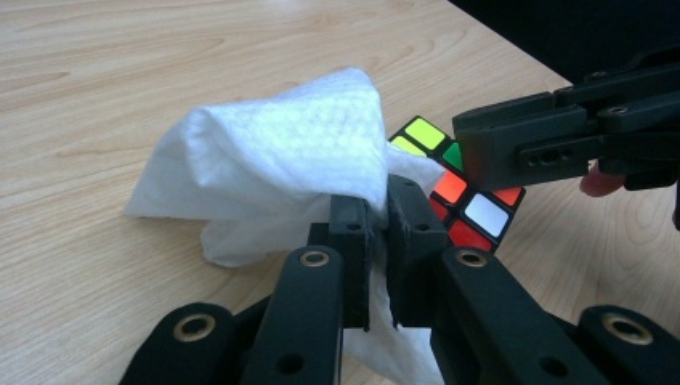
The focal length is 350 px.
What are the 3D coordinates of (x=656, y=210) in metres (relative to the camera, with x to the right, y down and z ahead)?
(0.235, 0.013, 0.256)

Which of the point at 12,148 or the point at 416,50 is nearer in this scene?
the point at 12,148

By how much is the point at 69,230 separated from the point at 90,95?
85mm

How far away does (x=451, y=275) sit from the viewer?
0.06 meters

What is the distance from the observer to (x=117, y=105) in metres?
0.19

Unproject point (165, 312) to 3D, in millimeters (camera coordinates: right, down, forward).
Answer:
(-66, 45, 132)

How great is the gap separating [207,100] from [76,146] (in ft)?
0.23

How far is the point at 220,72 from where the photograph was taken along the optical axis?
225 millimetres

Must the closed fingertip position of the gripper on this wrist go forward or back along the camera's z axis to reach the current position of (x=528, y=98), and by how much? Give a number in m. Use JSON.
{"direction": "forward", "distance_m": 0.028}

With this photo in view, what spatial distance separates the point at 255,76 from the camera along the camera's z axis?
0.764 ft

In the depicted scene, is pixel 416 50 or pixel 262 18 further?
pixel 416 50

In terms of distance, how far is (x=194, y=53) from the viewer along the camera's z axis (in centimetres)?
23.1

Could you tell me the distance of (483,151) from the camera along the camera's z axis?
122 mm

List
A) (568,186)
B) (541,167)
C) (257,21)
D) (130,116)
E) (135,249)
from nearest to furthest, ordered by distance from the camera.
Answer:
(541,167) → (135,249) → (130,116) → (568,186) → (257,21)

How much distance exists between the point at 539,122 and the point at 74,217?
18.3cm

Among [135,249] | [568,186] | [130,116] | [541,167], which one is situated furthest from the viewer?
[568,186]

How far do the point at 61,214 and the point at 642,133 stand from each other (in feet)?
0.69

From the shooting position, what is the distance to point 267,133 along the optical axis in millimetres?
75

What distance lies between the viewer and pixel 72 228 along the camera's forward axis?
142 millimetres

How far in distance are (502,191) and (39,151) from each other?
20.5 centimetres

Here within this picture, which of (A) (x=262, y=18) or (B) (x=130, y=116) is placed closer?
(B) (x=130, y=116)

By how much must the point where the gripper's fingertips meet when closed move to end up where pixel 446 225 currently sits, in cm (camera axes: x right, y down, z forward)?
(2.8, 0.4, 1.0)

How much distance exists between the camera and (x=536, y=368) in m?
0.04

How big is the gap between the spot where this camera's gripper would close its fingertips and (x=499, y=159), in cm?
5.1

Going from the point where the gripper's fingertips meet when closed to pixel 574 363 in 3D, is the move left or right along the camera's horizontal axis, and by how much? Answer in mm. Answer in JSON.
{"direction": "right", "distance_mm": 22}

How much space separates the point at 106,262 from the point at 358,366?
0.11 m

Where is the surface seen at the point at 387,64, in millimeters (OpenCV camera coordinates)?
(39, -105, 284)
